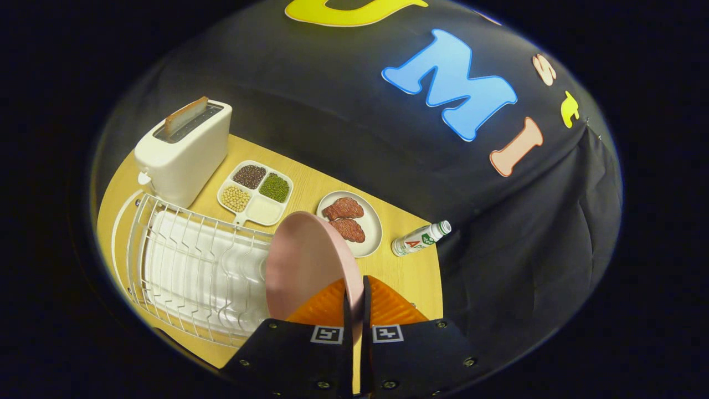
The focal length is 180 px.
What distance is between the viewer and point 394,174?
61.5cm

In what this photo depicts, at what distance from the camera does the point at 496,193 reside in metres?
0.643

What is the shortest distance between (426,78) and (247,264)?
64.2 centimetres

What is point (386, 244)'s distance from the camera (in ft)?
1.843

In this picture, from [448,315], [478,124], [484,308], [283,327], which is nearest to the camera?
[283,327]

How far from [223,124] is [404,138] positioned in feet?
1.577

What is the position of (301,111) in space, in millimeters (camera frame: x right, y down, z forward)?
(-164, -304, 423)

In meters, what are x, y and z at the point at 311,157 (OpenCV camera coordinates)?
(-0.162, -0.186, 0.563)

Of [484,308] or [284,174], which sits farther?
[484,308]

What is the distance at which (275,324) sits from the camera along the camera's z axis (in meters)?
0.063

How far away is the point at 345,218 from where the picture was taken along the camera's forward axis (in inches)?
19.93

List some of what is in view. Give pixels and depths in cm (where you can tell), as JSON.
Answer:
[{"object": "white wire dish rack", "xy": [194, 265]}, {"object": "pink plate", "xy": [302, 265], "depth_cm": 22.0}, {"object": "toaster", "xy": [183, 152]}, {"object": "small bottle", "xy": [420, 239], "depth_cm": 46.6}, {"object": "wooden table", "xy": [410, 272], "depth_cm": 54.0}]

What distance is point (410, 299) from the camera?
18.47 inches

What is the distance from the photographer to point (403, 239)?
0.510 m

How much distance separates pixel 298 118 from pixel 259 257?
42.8 cm

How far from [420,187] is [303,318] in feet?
2.139

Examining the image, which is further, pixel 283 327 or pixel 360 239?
pixel 360 239

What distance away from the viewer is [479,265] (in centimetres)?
72.9
